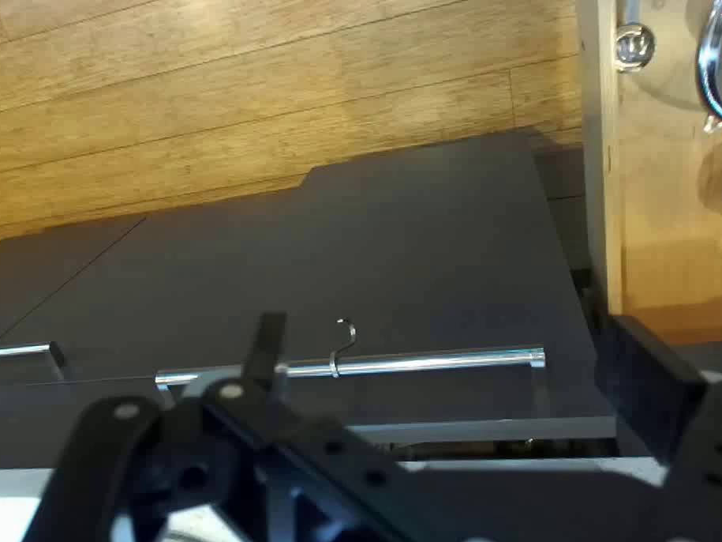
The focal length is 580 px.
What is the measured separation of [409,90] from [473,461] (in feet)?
2.451

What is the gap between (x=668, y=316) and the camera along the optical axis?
26.24 inches

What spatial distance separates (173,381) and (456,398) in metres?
0.270

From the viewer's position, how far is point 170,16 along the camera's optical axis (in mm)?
1044

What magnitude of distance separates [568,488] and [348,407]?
40.5cm

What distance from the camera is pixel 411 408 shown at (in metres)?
0.474

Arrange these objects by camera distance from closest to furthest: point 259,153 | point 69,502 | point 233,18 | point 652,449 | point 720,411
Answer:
point 69,502, point 720,411, point 652,449, point 233,18, point 259,153

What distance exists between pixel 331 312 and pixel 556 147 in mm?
592

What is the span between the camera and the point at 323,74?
1.039 m

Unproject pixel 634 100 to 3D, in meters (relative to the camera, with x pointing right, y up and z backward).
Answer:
(0.261, 0.163, -0.568)

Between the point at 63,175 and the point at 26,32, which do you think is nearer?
the point at 26,32

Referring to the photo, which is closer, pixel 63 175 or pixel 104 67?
pixel 104 67

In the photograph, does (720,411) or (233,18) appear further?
(233,18)

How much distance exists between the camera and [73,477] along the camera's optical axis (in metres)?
0.088

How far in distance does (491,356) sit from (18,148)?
118.2 cm

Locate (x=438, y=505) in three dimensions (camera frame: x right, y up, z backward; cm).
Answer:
(1.0, -3.2, -7.8)

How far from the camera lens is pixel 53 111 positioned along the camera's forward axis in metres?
1.182

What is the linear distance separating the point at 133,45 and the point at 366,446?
117.5 centimetres

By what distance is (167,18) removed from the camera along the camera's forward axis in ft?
3.435

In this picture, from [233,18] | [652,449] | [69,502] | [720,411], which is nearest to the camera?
[69,502]

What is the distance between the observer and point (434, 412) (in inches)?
18.27

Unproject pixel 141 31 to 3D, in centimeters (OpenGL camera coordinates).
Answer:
(-41.1, 44.8, -106.9)

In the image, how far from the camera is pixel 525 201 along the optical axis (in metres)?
0.786
